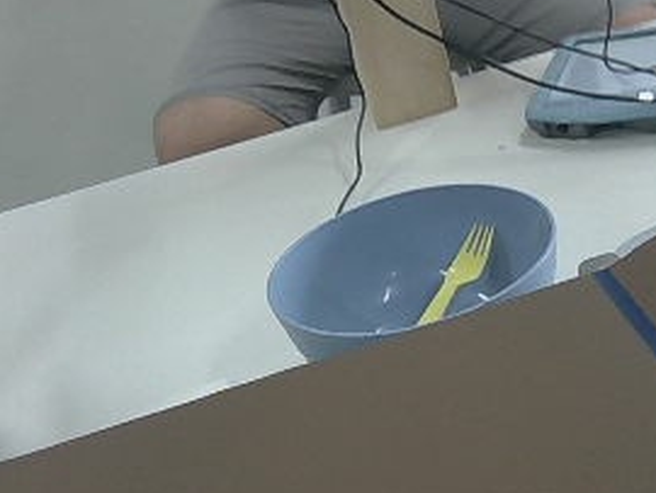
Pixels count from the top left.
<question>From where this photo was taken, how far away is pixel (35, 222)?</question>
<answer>124.8 centimetres</answer>
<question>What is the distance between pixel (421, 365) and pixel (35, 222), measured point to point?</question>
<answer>73.5 centimetres</answer>
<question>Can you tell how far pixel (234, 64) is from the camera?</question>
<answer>139.5 centimetres</answer>
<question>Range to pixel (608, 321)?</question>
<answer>60.0 centimetres</answer>
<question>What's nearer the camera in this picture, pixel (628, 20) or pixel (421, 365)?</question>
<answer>Pixel (421, 365)</answer>
